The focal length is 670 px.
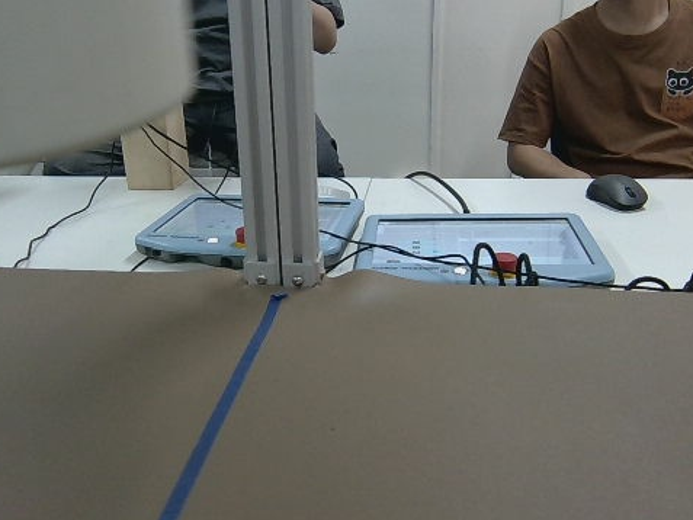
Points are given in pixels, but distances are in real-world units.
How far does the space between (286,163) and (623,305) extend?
0.296 m

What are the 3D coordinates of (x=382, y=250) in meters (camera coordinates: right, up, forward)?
(0.046, 0.012, 0.871)

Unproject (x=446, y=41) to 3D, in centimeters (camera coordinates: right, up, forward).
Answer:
(35.0, 76.6, 234.2)

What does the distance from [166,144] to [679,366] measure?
0.993m

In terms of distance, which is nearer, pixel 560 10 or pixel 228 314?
pixel 228 314

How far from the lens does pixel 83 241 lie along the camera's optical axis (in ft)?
3.344

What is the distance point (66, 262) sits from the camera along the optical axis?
0.941 meters

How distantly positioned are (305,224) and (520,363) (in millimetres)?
207

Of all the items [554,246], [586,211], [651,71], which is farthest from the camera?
[651,71]

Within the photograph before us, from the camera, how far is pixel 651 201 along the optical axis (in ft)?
3.655

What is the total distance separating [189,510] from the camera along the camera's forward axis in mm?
357

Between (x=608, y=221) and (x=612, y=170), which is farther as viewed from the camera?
(x=612, y=170)

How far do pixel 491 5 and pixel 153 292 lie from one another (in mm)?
2024

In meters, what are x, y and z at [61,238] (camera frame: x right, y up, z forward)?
(-0.446, 0.033, 1.028)

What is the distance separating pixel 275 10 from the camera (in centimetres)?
50.3

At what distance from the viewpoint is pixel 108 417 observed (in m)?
0.432

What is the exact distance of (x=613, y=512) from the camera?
35.4 cm

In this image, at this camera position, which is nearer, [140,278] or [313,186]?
[313,186]

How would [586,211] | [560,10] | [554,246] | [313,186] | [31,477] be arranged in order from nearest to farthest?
[31,477]
[313,186]
[554,246]
[586,211]
[560,10]

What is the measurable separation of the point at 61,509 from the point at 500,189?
97.3 centimetres

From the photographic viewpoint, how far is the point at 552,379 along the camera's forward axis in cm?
46.4

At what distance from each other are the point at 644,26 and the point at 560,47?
17.6cm

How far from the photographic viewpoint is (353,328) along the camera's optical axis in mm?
531
